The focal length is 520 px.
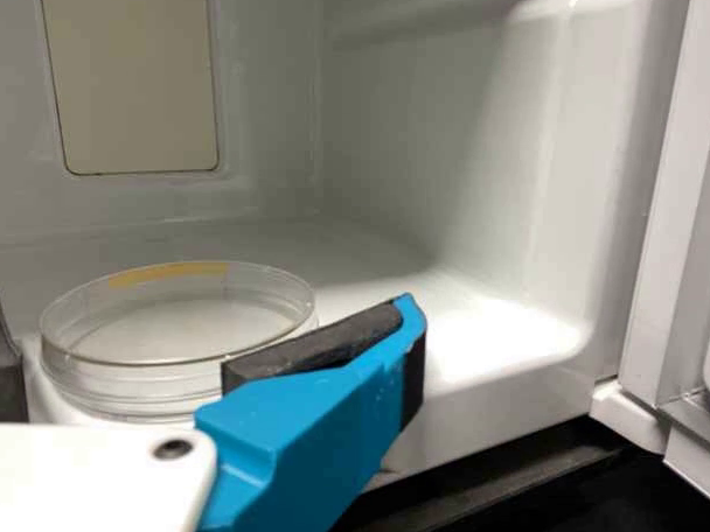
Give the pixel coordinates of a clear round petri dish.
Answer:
(178, 328)

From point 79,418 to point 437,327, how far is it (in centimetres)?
13.4

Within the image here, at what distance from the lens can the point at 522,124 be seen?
0.214m

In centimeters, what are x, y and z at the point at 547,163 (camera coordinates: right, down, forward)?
(7.5, -4.0, 20.6)

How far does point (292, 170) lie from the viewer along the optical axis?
402mm

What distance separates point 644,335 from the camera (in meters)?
0.197

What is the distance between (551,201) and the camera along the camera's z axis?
0.208 m

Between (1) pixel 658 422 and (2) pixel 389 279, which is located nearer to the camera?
(1) pixel 658 422

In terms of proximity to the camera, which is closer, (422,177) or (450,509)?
(450,509)

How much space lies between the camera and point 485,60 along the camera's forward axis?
229mm

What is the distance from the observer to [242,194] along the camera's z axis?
0.392 meters

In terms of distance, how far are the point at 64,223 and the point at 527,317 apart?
29.9 centimetres

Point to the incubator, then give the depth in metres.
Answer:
[491, 333], 0.214 metres

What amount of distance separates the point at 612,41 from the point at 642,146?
0.117ft

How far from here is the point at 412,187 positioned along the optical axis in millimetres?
302

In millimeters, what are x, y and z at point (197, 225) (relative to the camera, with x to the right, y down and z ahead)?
(-115, -29, 383)

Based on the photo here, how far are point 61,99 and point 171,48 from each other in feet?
0.250

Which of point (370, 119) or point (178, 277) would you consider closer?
point (178, 277)

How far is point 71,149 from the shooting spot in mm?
340
